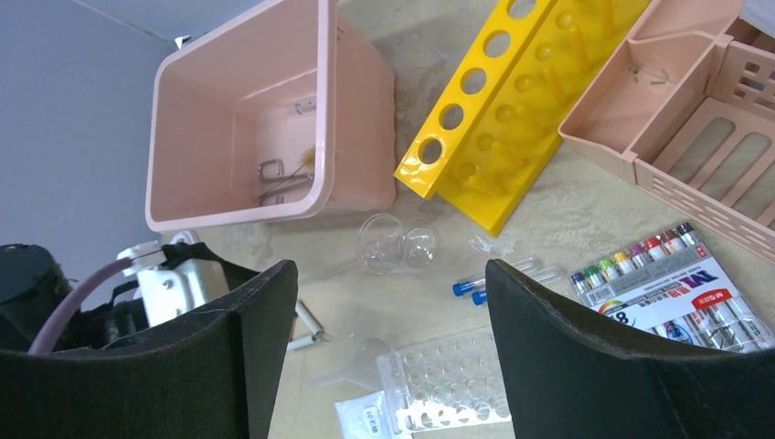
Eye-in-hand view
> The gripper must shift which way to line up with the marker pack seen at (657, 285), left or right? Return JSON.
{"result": "right"}
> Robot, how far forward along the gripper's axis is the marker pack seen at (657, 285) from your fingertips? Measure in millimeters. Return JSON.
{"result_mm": 67}
